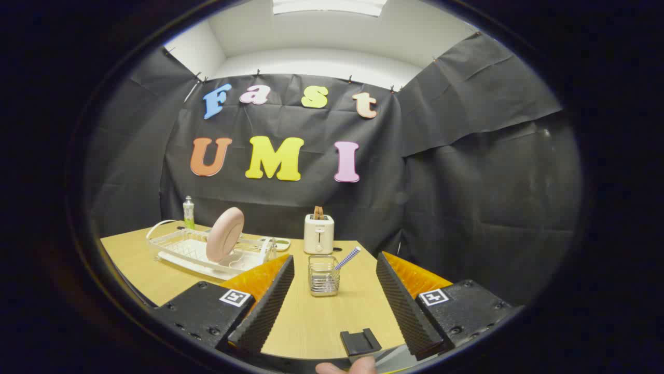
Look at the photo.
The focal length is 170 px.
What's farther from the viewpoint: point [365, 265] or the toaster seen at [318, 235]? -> The toaster seen at [318, 235] is farther.
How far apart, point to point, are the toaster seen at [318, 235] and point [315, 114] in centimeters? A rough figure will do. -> I get 93 centimeters.
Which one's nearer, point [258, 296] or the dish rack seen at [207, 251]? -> Point [258, 296], I think.
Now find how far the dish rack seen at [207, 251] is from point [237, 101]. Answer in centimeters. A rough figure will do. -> Roughly 120 centimeters in a straight line.
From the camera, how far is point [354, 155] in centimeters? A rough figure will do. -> Close to 110 centimeters.
